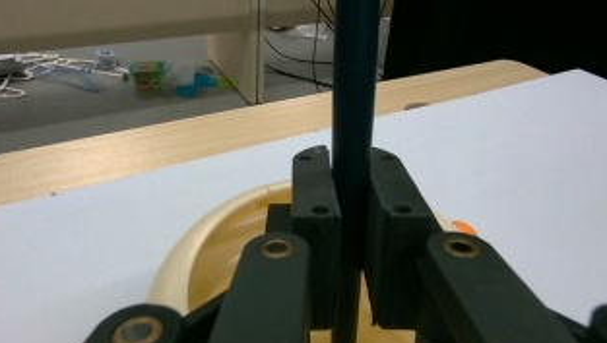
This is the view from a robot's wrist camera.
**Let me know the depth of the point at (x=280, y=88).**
about 189.2 cm

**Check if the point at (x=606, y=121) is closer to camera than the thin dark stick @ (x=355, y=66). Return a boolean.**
false

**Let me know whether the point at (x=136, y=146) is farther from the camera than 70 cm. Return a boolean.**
false

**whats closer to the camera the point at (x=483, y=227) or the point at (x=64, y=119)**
the point at (x=483, y=227)

